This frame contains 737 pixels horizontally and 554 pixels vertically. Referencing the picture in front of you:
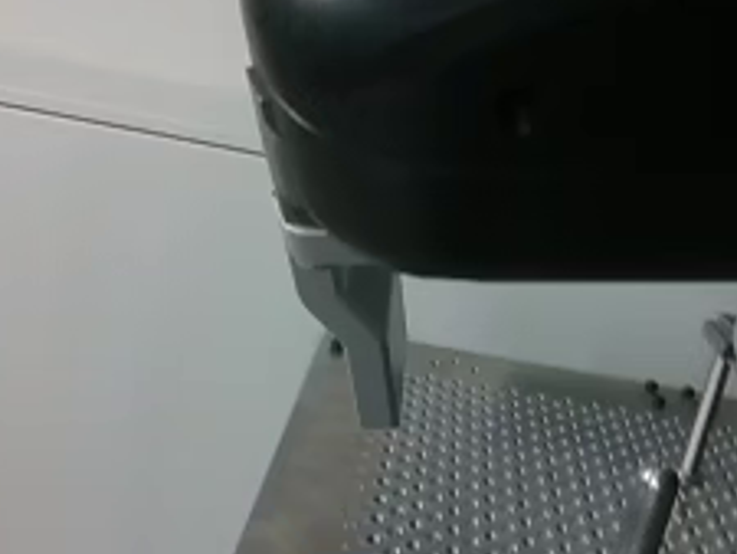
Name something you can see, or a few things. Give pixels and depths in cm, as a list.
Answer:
- thin upright post (666, 503): 25.4 cm

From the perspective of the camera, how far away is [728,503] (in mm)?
578

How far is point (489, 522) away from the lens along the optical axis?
52.1 cm

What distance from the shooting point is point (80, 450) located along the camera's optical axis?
1345mm

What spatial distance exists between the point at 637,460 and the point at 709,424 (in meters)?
0.054

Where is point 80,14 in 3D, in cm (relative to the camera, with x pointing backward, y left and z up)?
(-141.7, 37.6, 34.4)

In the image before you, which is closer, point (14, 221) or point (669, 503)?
point (669, 503)

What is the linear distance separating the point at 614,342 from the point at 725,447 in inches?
22.58

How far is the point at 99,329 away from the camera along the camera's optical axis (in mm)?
1284

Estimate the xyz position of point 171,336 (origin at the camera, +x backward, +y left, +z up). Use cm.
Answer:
(-128.0, 24.2, -7.5)

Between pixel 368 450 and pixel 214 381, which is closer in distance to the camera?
pixel 368 450

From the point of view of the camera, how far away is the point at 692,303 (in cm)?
120.0

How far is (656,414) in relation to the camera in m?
0.697

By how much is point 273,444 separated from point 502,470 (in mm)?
777

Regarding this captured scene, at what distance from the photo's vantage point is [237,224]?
1227 mm

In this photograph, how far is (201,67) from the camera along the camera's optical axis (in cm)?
142.3

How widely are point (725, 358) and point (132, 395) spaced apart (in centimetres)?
92.6

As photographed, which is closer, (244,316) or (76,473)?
(244,316)
